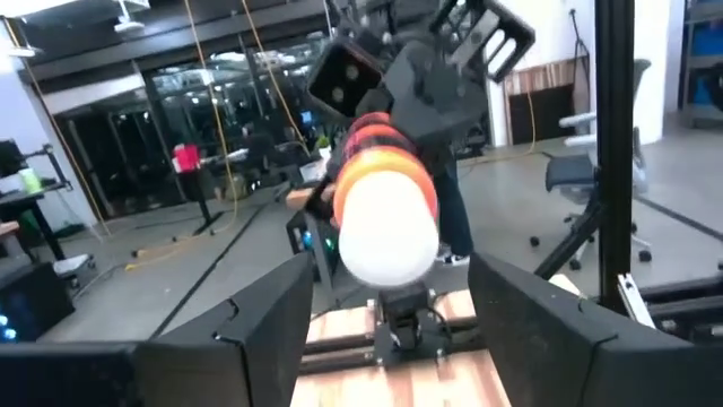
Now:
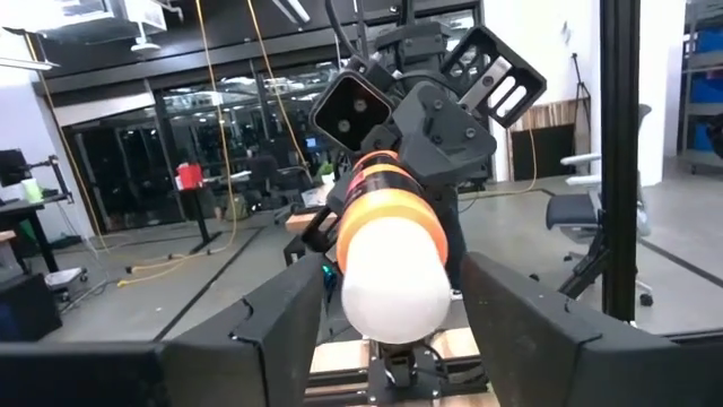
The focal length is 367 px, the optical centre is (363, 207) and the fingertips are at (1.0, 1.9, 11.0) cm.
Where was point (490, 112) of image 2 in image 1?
[482, 70]
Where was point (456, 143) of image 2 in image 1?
[448, 101]
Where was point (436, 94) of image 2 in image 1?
[426, 54]
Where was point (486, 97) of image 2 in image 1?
[476, 54]
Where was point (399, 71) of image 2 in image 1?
[389, 34]
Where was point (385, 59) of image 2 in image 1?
[377, 22]
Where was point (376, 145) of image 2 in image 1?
[370, 109]
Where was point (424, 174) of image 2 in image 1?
[417, 135]
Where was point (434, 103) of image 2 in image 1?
[424, 63]
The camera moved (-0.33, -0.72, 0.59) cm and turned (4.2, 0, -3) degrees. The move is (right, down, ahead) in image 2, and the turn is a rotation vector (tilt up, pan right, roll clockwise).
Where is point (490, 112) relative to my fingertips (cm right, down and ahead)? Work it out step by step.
Match in image 1: (482, 70)
Lens distortion: small
Corrected for the turn = (482, 70) rotated by (-4.2, 0, 3) degrees = (485, 106)
Parallax in y = 106 − 112 = -6 px, too small to triangulate
Depth ≈ 23.5 cm
Right of the camera = (x − centre x) × depth ÷ focal length = (490 − 363) × 23.5 ÷ 367 = 8.1 cm
Down from the camera = (y − centre y) × depth ÷ focal length = (112 − 207) × 23.5 ÷ 367 = -6.1 cm
Offset = (right, down, depth) − fingertips = (8.1, -6.1, 23.5) − (1.0, 1.9, 11.0) = (7.1, -8.0, 12.5) cm
Is that point where the fingertips would close? no
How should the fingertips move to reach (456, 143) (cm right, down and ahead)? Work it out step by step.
Match in image 1: (448, 101)
Lens distortion: small
Corrected for the turn = (448, 101) rotated by (-4.2, 0, 3) degrees = (451, 134)
Parallax in y = 134 − 143 = -9 px, too small to triangulate
Depth ≈ 21.2 cm
Right of the camera = (x − centre x) × depth ÷ focal length = (456 − 363) × 21.2 ÷ 367 = 5.4 cm
Down from the camera = (y − centre y) × depth ÷ focal length = (143 − 207) × 21.2 ÷ 367 = -3.7 cm
Offset = (right, down, depth) − fingertips = (5.4, -3.7, 21.2) − (1.0, 1.9, 11.0) = (4.4, -5.6, 10.2) cm
Is that point where the fingertips would close? no
